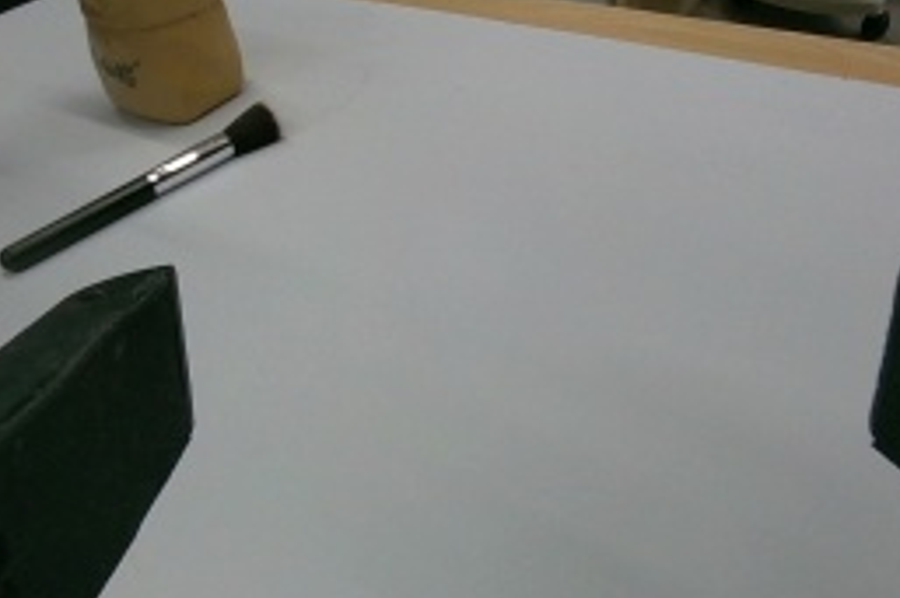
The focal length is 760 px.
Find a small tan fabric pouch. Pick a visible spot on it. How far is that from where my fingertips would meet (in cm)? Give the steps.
Where the fingertips would meet: pixel (521, 290), depth ≈ 11.2 cm
Small tan fabric pouch: pixel (159, 36), depth ≈ 39.6 cm
Forward = object depth - fingertip depth = 39.6 - 11.2 = 28.4 cm
Right of the fingertips ≈ -16.6 cm
Down from the fingertips ≈ -11.6 cm
Straight-line distance = sqrt(forward^2 + right^2 + down^2) = sqrt(28.4^2 + (-16.6)^2 + (-11.6)^2) = 34.9 cm
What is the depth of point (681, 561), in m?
0.204
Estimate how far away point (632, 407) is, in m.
0.246
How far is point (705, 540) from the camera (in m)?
0.208
